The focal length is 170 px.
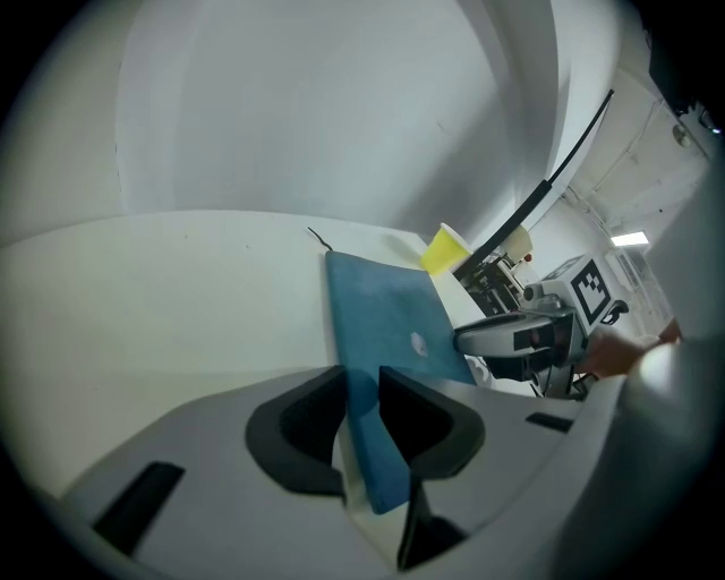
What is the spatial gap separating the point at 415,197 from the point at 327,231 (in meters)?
0.513

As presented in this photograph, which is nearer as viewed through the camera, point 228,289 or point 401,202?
point 228,289

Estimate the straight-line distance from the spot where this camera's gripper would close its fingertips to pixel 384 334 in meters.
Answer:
0.042

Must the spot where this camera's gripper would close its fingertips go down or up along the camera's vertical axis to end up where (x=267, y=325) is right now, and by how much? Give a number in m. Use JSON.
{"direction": "up", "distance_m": 0.026}

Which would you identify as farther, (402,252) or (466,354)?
(402,252)

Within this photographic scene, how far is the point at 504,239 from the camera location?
1.527 feet

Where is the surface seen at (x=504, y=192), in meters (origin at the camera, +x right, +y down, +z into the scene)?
(1.007, -0.673, 0.899)

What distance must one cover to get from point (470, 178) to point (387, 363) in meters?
0.887

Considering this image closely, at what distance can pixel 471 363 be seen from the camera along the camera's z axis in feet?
0.634

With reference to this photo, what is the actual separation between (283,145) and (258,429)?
0.407 meters

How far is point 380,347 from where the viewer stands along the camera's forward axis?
141 mm

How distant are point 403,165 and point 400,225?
281 millimetres

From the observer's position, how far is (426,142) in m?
0.392

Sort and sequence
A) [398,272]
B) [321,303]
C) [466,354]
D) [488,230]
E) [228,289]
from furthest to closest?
[488,230] → [398,272] → [466,354] → [321,303] → [228,289]

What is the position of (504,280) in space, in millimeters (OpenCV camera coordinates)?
(1763, -86, 1744)

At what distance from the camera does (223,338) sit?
0.294ft

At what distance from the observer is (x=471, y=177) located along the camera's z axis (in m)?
0.622

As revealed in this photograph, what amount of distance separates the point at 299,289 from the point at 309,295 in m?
0.010

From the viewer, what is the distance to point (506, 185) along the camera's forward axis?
827 millimetres

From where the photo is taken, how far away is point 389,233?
1.051 feet

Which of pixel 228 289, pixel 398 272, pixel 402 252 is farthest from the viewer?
pixel 402 252

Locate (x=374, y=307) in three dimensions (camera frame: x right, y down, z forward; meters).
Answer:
(0.012, 0.019, 0.159)

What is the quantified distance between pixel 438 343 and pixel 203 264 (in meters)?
0.235

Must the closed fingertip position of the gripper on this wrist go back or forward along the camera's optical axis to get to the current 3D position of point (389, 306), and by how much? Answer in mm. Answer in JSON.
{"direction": "forward", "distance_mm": 59}

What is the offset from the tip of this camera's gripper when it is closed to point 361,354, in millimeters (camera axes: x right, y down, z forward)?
(-8, 1, 23)

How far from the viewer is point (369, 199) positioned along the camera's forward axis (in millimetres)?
500
